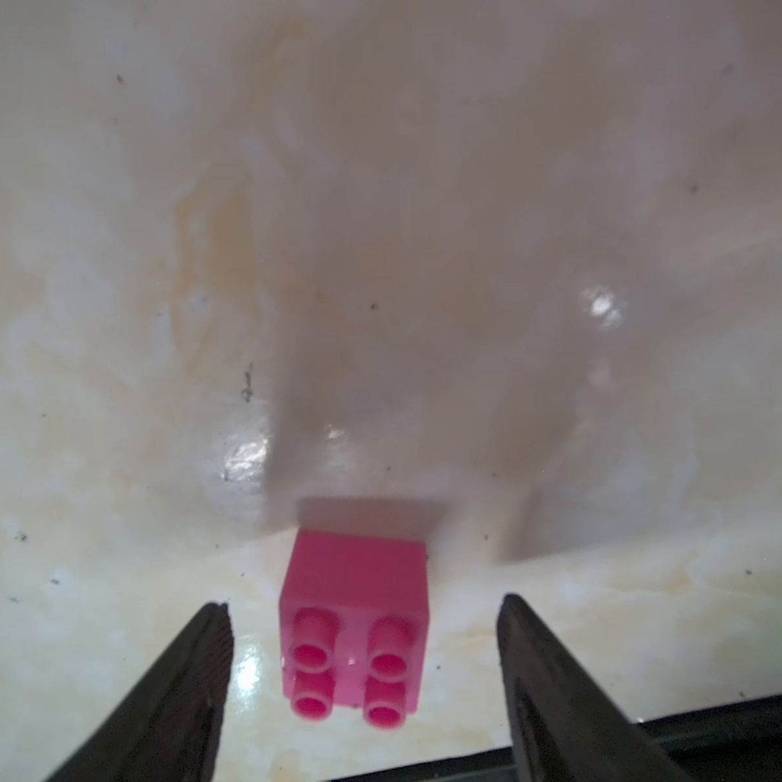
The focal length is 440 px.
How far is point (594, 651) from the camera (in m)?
0.121
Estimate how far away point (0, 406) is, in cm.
10.6
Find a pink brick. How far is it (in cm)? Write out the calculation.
Pixel: (354, 604)
Opposite edges: (280, 621), (425, 638)
Apparent span = √((425 - 280)² + (638 - 621)²) = 146 px
Physical span ≈ 3.3 cm
Distance = focal length · physical span / apparent span = 440 · 3.3 / 146 = 9.9 cm
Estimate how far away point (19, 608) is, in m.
0.134
